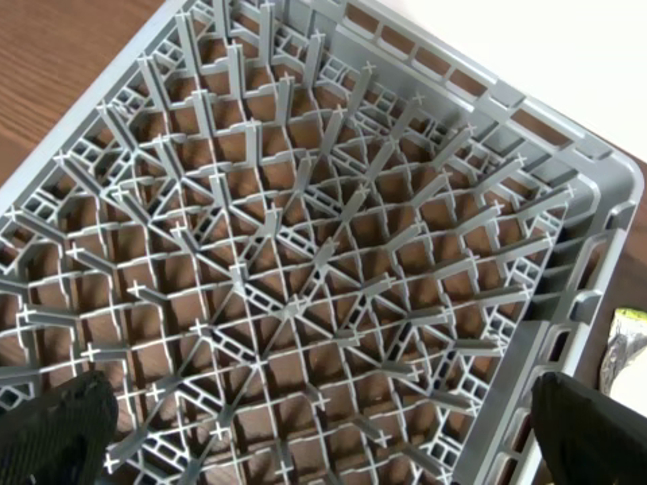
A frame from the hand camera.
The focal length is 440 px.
Depth to pixel 340,272, please.
approx. 16.9 inches
How far into the scene is pixel 349,162, counting from the camera?
approx. 18.1 inches
Can you tell if pixel 108,22 is more than 10 inches away from the camera? Yes or no?
yes
